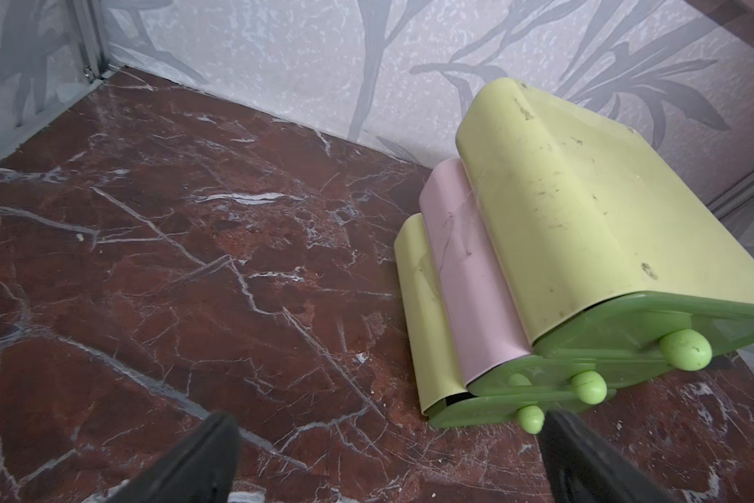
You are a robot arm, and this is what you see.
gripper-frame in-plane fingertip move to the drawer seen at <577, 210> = right by 10.6 cm, up by 2.4 cm
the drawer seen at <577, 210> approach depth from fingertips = 10.6 cm
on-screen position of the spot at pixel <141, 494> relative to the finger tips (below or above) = below
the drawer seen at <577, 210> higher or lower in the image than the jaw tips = higher
